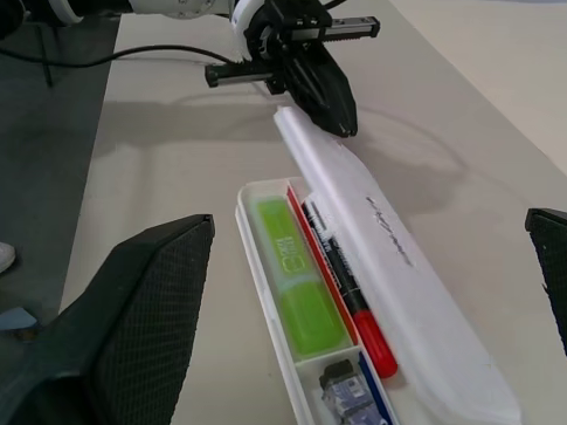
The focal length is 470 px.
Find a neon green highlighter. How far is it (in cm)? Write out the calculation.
Pixel: (311, 321)
Edge pixels: (274, 283), (315, 268)
Apparent size = √((315 - 274)² + (283 - 268)²) = 44 px
True size ≈ 2.5 cm
Distance = focal length · true size / apparent size = 470 · 2.5 / 44 = 26.7 cm
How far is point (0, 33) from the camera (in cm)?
30.1
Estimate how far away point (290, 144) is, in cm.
28.8
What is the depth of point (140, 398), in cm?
6.5
